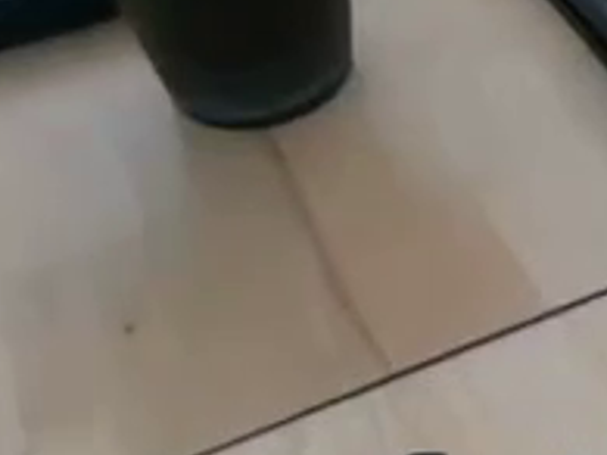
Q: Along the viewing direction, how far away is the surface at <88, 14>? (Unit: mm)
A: ~402 millimeters
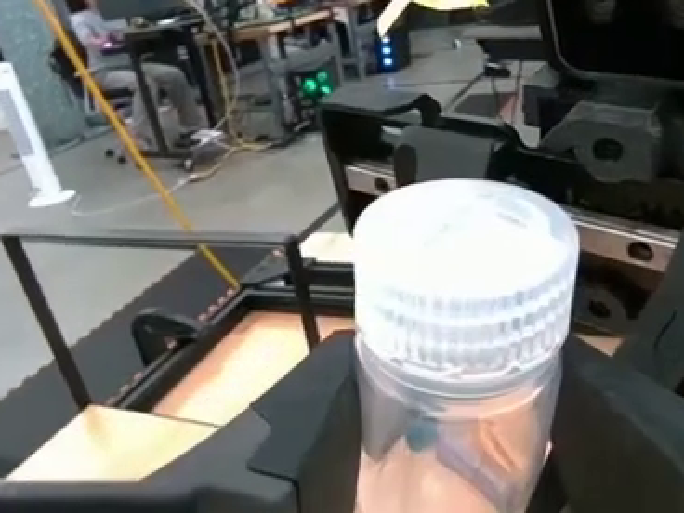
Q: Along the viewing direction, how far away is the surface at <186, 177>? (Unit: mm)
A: ~4183 millimeters
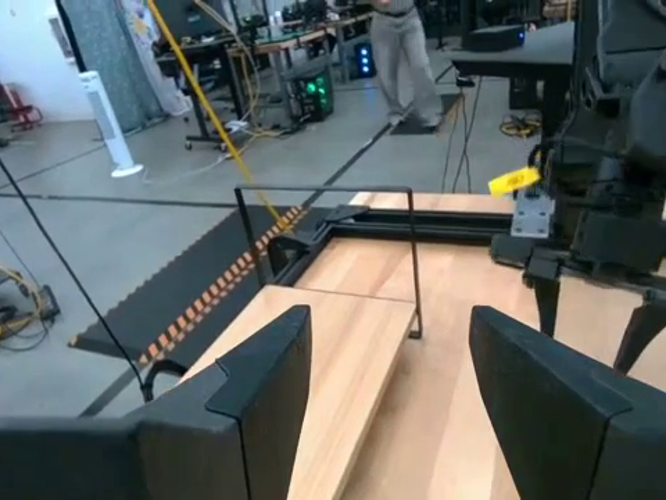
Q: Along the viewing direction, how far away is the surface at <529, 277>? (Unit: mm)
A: ~354 millimeters
